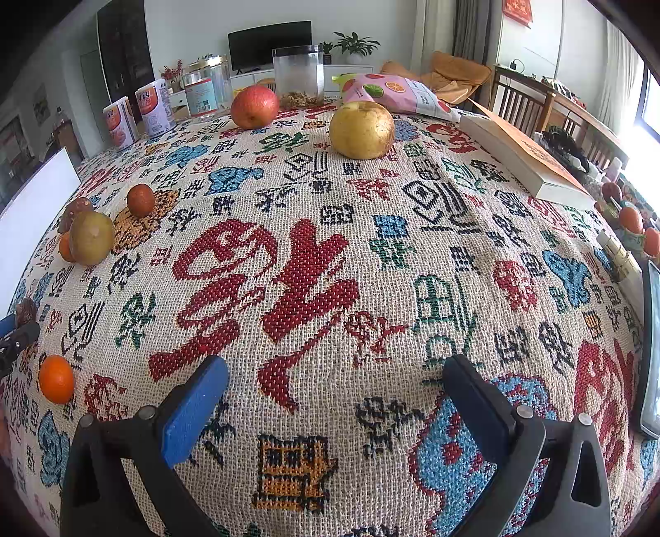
Compared to the surface at <477, 331>, how much farther from the lens is the surface at <506, 249>? No need to be exact. Don't use digits.
thirty-four millimetres
Please compute the straight-line distance between the surface at <510, 370> and the surface at <409, 351>. No need to be exact. Don't use digits.
fifty-nine millimetres
Depth estimate for the surface at <303, 353>, please. No need to be exact. Don't use digits.
one hundred fifteen millimetres
